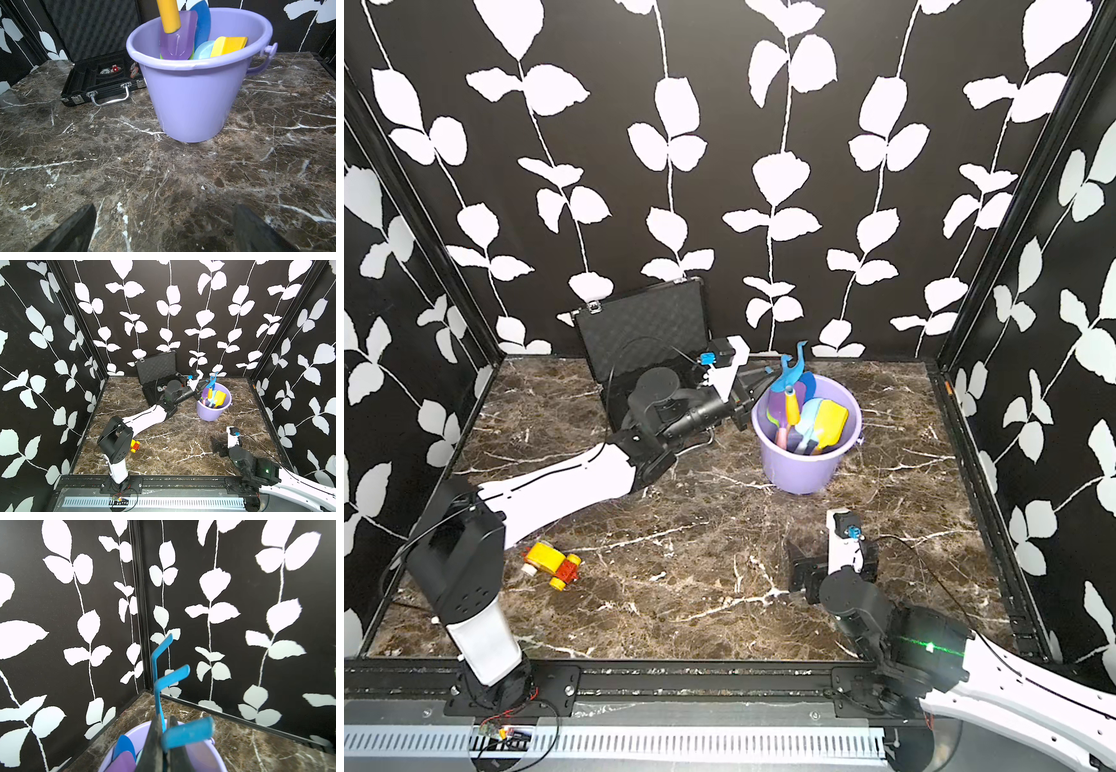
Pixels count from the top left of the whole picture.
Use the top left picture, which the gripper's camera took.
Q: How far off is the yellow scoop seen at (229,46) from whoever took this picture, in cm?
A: roughly 26.7 centimeters
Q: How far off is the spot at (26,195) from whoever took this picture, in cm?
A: roughly 26.4 centimeters
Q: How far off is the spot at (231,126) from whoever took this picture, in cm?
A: roughly 32.7 centimeters
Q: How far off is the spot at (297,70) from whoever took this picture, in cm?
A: roughly 43.5 centimeters
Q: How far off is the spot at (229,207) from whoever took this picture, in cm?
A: roughly 22.4 centimeters
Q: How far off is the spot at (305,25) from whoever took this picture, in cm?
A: roughly 47.9 centimeters
